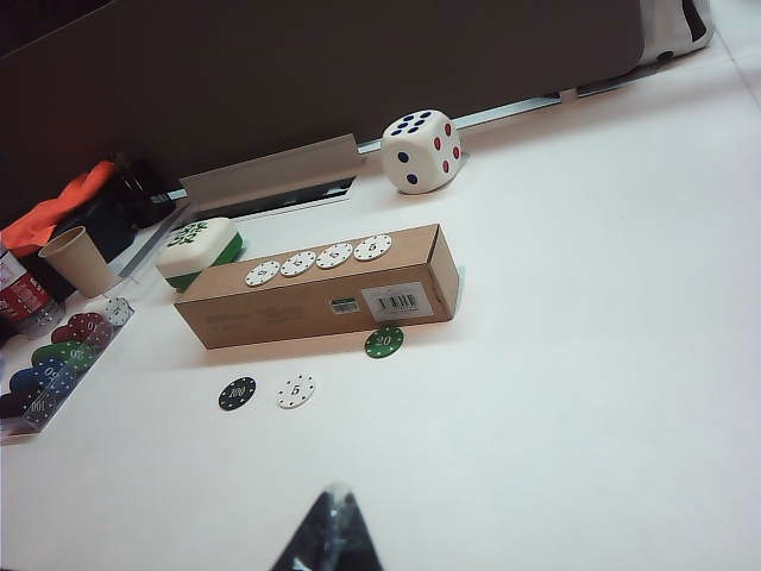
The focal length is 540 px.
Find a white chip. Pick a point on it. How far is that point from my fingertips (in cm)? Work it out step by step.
Where the fingertips would meet: at (336, 494), depth ≈ 9.6 cm
White chip: at (265, 270), depth ≈ 55.8 cm
Forward = object depth − fingertip depth = 55.8 − 9.6 = 46.2 cm
Right of the fingertips ≈ -11.7 cm
Down from the fingertips ≈ -5.1 cm
Straight-line distance = √(forward² + right² + down²) = √(46.2² + (-11.7)² + (-5.1)²) = 47.9 cm
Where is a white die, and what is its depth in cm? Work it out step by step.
Pixel: (421, 149)
Edges: (385, 169), (457, 133)
Size in the image = √((457 − 385)² + (169 − 133)²) = 80 px
Physical size ≈ 10.6 cm
Distance from the camera = focal length × physical size ÷ size in the image = 540 × 10.6 ÷ 80 = 71.5 cm
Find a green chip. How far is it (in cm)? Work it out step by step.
Pixel: (387, 339)
Edges: (366, 353), (401, 330)
Size in the image = √((401 − 366)² + (353 − 330)²) = 42 px
Physical size ≈ 3.9 cm
Distance from the camera = focal length × physical size ÷ size in the image = 540 × 3.9 ÷ 42 = 50.1 cm
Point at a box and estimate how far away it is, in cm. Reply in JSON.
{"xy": [406, 286], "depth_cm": 48.3}
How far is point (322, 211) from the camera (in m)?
0.79
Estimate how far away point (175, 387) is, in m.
0.58
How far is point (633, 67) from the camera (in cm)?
71.9
